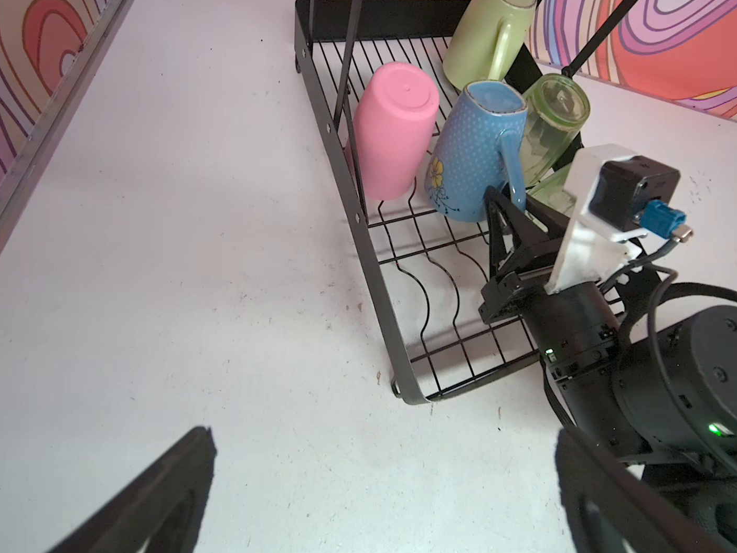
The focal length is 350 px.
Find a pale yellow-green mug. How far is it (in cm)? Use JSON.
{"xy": [494, 23], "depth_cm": 38.2}
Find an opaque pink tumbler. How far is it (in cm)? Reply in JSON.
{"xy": [397, 111], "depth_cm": 27.7}
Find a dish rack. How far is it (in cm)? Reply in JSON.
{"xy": [425, 255], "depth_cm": 36.0}
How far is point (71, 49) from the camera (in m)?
0.415
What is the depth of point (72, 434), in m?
0.259
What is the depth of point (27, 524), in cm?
23.6
